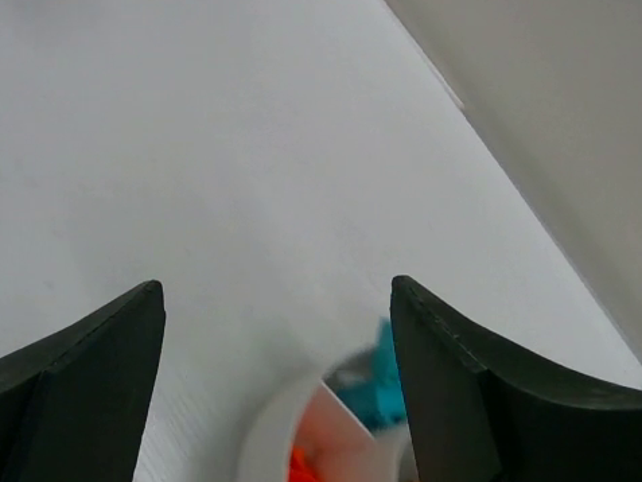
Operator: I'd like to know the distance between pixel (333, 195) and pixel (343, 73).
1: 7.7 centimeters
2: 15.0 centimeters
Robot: 2
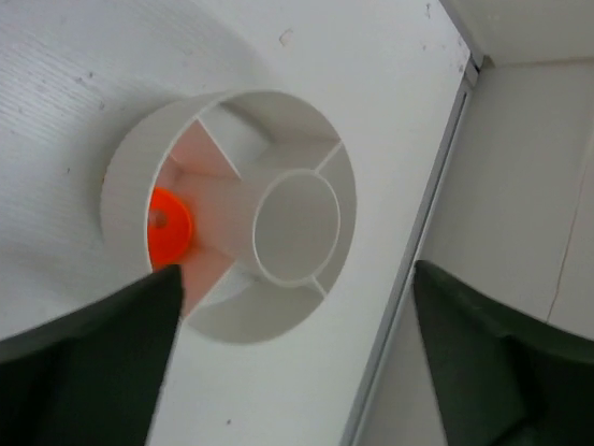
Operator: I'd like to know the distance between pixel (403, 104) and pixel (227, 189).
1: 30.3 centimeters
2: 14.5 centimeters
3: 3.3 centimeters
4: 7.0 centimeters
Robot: 1
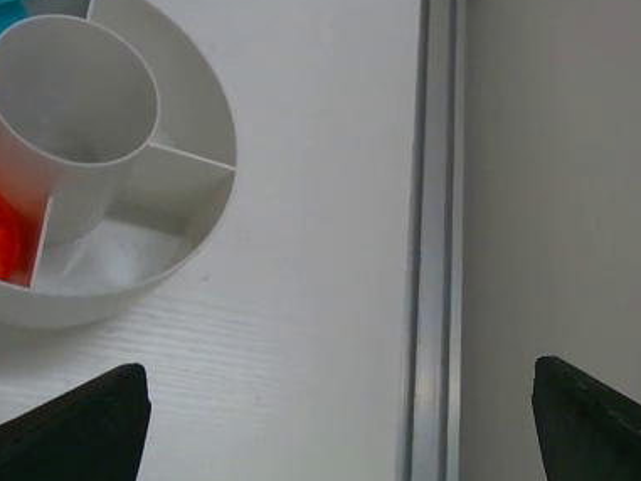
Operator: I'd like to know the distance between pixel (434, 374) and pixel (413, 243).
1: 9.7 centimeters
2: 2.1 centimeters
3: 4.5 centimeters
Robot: 1
